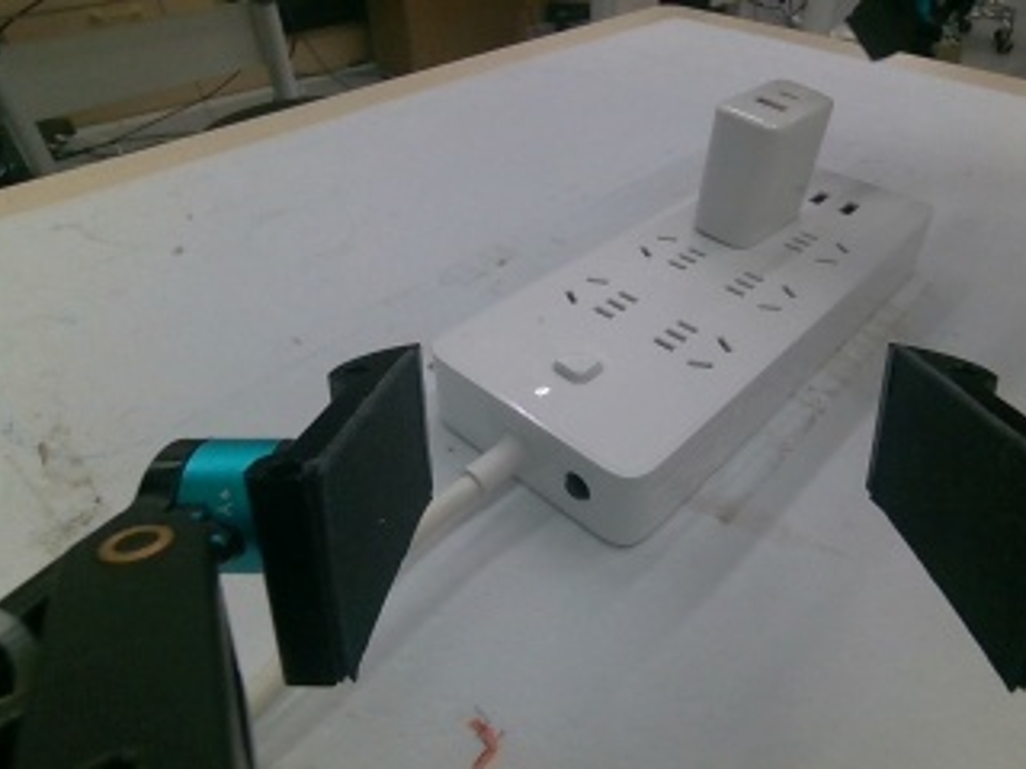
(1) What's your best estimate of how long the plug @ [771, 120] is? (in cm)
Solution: approximately 6.4 centimetres
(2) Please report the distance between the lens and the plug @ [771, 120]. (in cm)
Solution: approximately 24.1 centimetres
